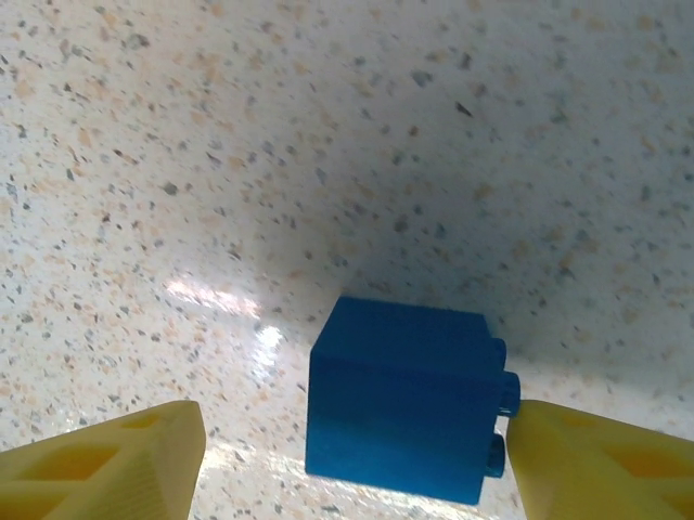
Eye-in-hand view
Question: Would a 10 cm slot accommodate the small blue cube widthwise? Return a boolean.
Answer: True

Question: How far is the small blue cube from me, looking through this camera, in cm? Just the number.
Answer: 8.4

